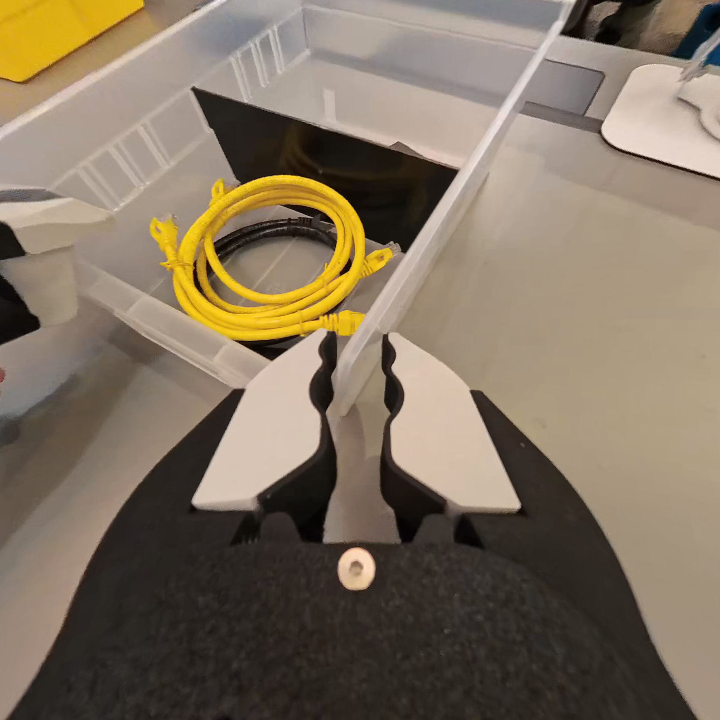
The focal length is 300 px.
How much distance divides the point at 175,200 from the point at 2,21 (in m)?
0.472

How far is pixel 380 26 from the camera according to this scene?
0.776 ft

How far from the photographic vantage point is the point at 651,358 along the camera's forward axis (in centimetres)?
19.4

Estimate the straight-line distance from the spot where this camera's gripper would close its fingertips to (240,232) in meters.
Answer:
0.156

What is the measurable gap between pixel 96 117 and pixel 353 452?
9.55 inches

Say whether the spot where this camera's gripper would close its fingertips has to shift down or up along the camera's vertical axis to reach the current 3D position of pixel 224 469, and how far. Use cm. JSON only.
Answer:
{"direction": "down", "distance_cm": 3.5}

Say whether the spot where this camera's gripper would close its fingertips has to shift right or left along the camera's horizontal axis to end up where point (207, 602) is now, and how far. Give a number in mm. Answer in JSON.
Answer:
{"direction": "left", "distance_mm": 23}

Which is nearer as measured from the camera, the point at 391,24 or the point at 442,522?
the point at 442,522

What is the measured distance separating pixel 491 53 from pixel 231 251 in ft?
0.785

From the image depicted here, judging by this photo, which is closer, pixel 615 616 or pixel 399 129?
pixel 615 616

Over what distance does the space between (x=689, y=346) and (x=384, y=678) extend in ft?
0.879

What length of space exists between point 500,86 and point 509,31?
2.9cm

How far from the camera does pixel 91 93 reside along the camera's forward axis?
167 millimetres

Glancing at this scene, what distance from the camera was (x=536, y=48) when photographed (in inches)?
8.10

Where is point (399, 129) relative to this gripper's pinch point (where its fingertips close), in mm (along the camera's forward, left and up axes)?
(146, -38, 210)

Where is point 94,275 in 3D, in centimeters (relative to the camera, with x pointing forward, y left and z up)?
(17.8, 15.6, 5.0)

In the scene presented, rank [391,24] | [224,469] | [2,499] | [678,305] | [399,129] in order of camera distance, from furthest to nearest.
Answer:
1. [399,129]
2. [391,24]
3. [678,305]
4. [2,499]
5. [224,469]

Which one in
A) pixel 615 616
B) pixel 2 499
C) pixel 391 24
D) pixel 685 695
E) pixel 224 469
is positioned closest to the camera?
pixel 615 616

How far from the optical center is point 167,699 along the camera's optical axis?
3.7 centimetres

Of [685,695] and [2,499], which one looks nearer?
[685,695]

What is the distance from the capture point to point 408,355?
4.28 inches

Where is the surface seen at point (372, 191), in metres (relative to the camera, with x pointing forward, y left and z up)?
(0.200, -0.009, 0.112)

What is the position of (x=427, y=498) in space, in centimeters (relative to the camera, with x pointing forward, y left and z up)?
(6.5, -1.5, -3.0)

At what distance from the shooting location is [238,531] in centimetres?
5.8

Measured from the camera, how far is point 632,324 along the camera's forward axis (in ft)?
0.672

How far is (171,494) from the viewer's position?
6.4cm

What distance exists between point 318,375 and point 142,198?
0.209 m
